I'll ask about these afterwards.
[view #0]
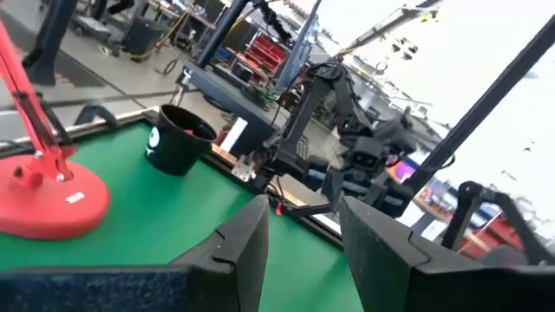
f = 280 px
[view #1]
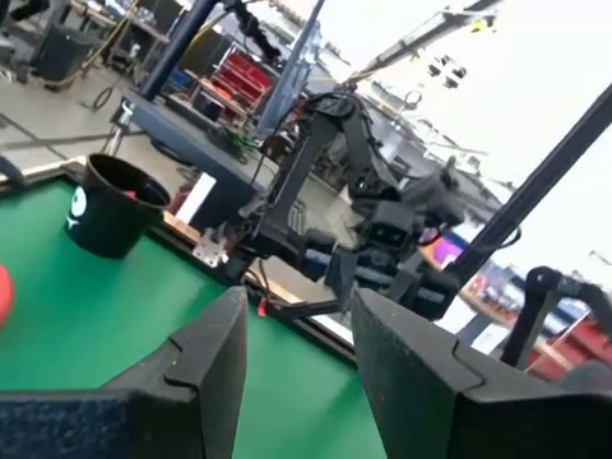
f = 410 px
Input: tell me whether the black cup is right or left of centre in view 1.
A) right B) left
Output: B
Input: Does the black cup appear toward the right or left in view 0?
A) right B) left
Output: B
